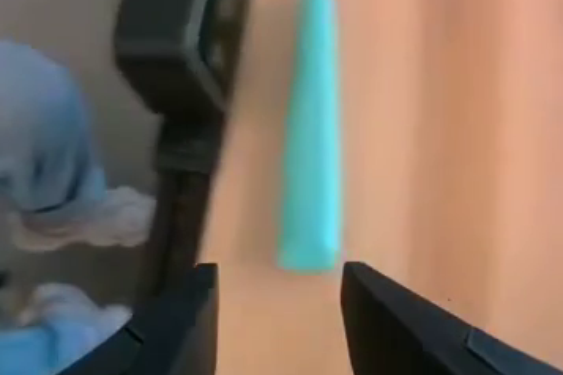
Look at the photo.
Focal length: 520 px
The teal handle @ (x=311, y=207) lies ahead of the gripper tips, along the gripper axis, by 2.2 in.
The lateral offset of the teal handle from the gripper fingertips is 0.4 in to the right.
